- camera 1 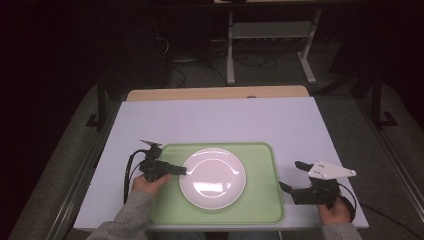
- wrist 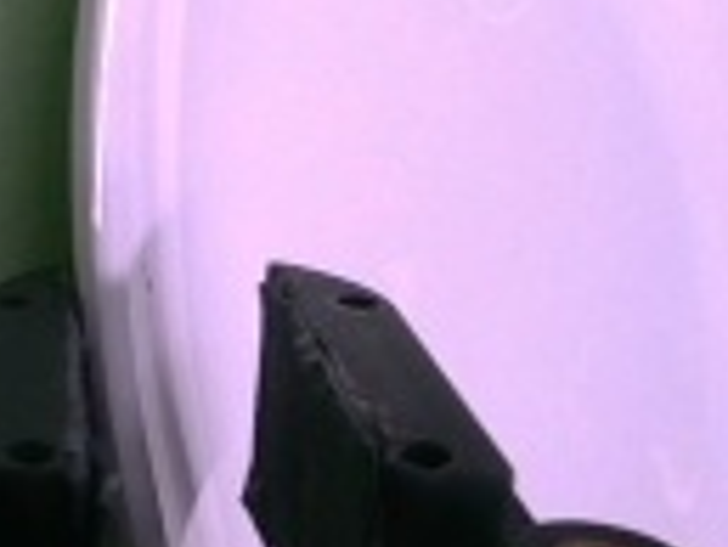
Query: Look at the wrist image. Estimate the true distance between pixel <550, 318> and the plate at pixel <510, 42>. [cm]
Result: 4.3 cm.
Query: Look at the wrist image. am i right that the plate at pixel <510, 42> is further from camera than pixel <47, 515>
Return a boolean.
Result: True
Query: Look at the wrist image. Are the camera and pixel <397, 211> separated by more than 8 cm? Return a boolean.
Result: True
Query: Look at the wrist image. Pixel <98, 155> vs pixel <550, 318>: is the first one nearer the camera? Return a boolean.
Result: True
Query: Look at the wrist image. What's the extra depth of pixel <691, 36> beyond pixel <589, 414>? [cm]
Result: 3.9 cm.
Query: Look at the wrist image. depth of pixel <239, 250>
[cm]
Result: 12.6 cm.
